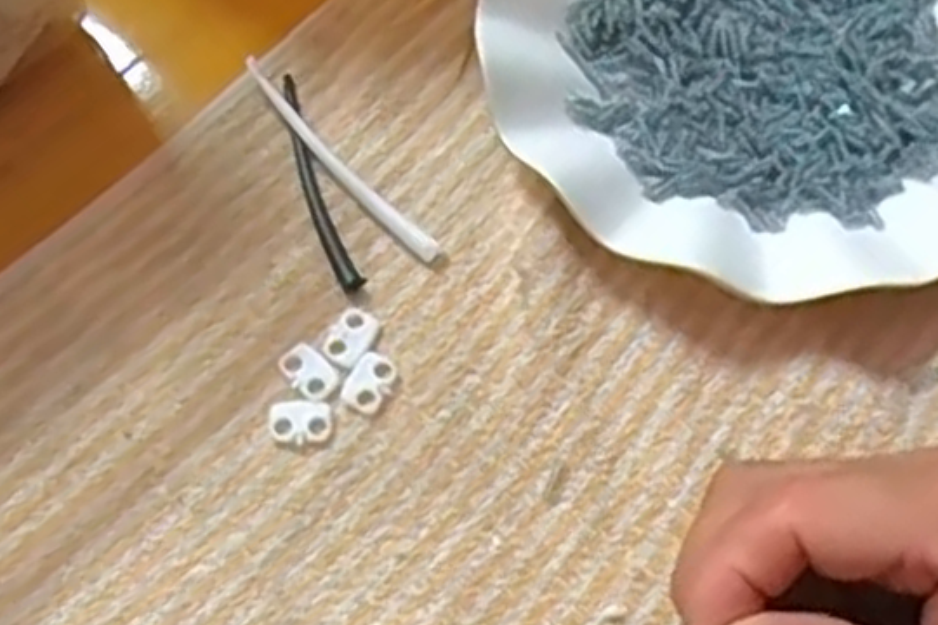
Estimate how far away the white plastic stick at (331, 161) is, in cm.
36.7
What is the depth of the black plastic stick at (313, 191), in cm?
36.7
